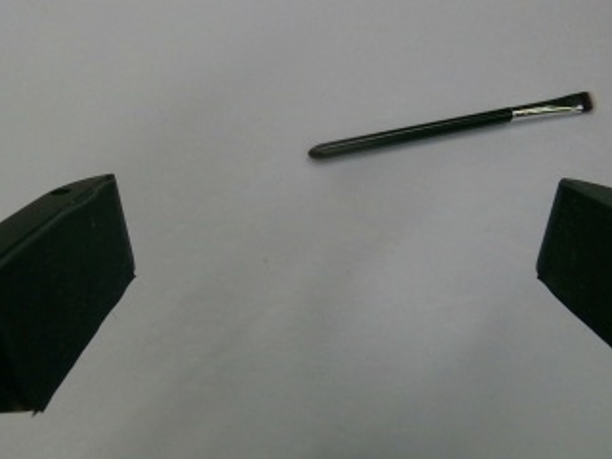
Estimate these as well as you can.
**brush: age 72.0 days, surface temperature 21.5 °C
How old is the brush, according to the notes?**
The brush is 72.0 days old.

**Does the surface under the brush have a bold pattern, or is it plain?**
Plain, with no bold pattern

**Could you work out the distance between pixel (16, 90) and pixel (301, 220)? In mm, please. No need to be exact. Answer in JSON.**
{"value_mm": 155}

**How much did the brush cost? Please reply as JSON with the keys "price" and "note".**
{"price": null, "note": "The photo doesn't show what the brush cost."}

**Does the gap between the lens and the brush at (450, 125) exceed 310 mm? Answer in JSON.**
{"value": false}

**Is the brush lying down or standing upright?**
The brush is lying down flat on the surface.

